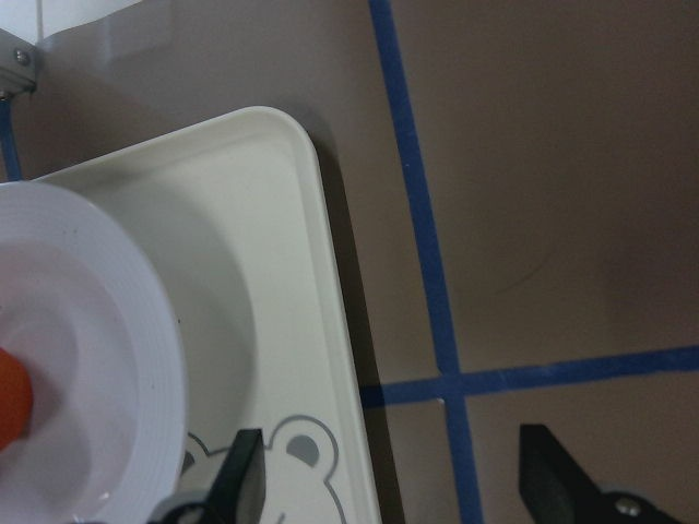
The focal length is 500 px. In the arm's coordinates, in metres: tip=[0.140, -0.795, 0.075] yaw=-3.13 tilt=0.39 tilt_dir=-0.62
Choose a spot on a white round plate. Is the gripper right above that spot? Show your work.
White round plate: pixel (89, 321)
Where the gripper would land: (428, 412)
Gap right in the image: about -0.181 m
Gap up in the image: about 0.044 m
Image right, in the arm's axes = (cos(yaw), sin(yaw)) = (cos(-3.13), sin(-3.13)) = (-1.000, -0.012)
Image up, in the arm's axes = (-sin(yaw), cos(yaw)) = (0.012, -1.000)
Move = gap right * image right + gap up * image up = -0.181 * (-1.000, -0.012) + 0.044 * (0.012, -1.000) = (0.182, -0.042) m
Goal = tip + move = (0.140, -0.795) + (0.182, -0.042) = (0.322, -0.837) m
Length of the move = sqrt(0.182^2 + (-0.042)^2) = 0.187 m
Lined up (within 0.02 m)? 0.187 >= 0.02, so no
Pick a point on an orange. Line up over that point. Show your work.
Orange: pixel (15, 386)
Where the gripper would land: (428, 412)
Gap right in the image: about -0.231 m
Gap up in the image: about 0.009 m
Image right, in the arm's axes = (cos(yaw), sin(yaw)) = (cos(-3.13), sin(-3.13)) = (-1.000, -0.012)
Image up, in the arm's axes = (-sin(yaw), cos(yaw)) = (0.012, -1.000)
Move = gap right * image right + gap up * image up = -0.231 * (-1.000, -0.012) + 0.009 * (0.012, -1.000) = (0.231, -0.006) m
Goal = tip + move = (0.140, -0.795) + (0.231, -0.006) = (0.371, -0.801) m
Length of the move = sqrt(0.231^2 + (-0.006)^2) = 0.231 m
Lined up to begin with (within 0.02 m)? 0.231 >= 0.02, so no
